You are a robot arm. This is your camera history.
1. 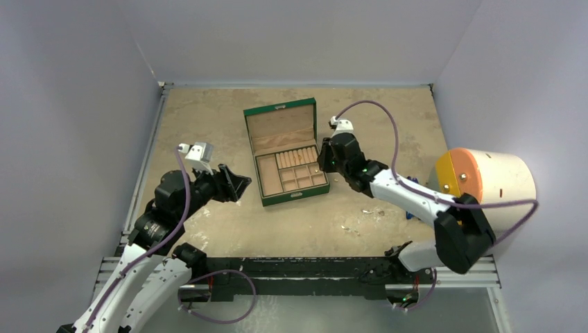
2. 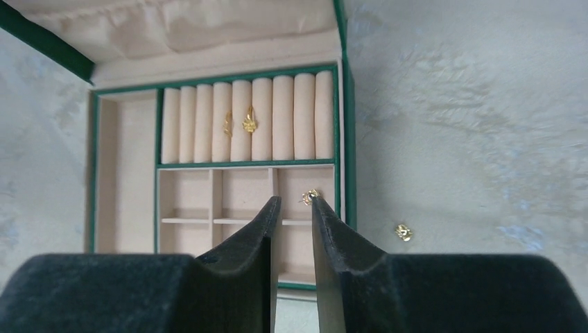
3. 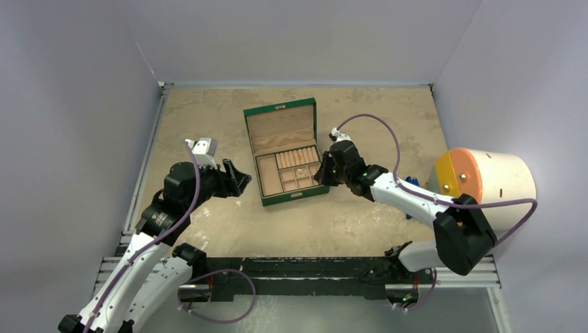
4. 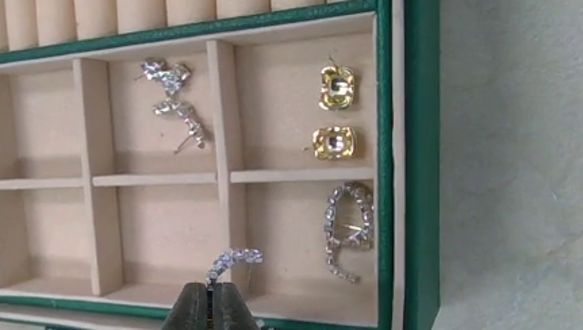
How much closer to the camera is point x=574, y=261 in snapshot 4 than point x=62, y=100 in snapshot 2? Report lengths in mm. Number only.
152
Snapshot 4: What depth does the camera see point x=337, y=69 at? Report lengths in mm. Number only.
172
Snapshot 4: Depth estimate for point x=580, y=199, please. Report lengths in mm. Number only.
196
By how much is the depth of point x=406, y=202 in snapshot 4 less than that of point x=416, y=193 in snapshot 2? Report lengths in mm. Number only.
90
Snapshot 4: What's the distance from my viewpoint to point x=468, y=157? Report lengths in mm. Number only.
206
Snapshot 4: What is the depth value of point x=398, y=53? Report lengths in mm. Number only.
150
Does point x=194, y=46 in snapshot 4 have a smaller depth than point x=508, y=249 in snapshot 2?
yes
